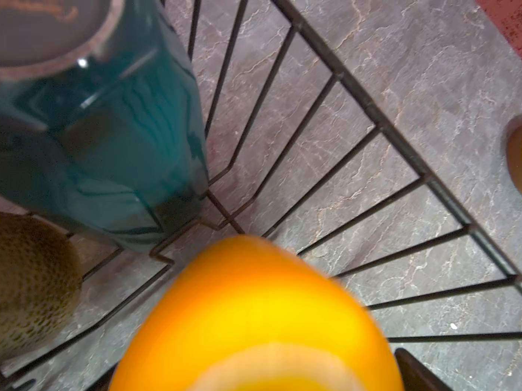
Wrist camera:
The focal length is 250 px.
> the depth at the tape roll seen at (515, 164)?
25.0 centimeters, roughly.
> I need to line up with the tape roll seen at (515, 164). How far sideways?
Looks like 25.2 centimeters to the right.
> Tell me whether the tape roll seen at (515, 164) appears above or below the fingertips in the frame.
In the frame, the tape roll seen at (515, 164) is above the fingertips.
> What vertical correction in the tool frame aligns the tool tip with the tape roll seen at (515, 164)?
Should be 2.3 centimeters up.
